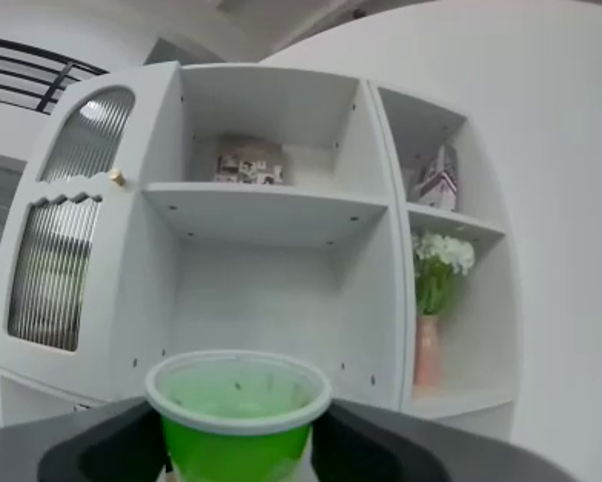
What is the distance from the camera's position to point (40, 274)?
22.4 centimetres

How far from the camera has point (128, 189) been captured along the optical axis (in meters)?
0.288

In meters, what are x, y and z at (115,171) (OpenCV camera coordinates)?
(-0.264, -0.116, 0.272)

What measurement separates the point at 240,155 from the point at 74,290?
0.485 m

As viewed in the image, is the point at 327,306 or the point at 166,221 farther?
the point at 327,306

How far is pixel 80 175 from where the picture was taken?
282 millimetres

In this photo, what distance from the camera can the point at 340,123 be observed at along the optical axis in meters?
0.611

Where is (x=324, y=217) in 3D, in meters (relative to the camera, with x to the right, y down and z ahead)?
(0.042, -0.042, 0.421)

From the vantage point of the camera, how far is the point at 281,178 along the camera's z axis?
0.585m

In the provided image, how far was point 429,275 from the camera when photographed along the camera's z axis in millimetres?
412

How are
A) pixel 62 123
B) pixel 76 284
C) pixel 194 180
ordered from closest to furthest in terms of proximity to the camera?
1. pixel 76 284
2. pixel 62 123
3. pixel 194 180

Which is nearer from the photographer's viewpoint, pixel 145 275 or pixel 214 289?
pixel 145 275

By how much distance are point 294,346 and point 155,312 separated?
318 mm

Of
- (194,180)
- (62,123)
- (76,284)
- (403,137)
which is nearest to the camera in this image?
(76,284)

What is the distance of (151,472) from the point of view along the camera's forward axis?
47 millimetres

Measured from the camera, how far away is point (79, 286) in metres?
0.234

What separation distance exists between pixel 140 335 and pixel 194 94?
1.794 feet

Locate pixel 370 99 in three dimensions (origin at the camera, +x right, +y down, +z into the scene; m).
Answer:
(0.156, -0.299, 0.475)

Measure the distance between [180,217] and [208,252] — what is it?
0.504 ft

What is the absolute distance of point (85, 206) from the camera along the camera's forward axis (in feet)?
0.900

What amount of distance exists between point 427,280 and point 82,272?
22.70 inches

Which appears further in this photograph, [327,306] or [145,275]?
[327,306]

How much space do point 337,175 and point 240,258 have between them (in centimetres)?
34.1
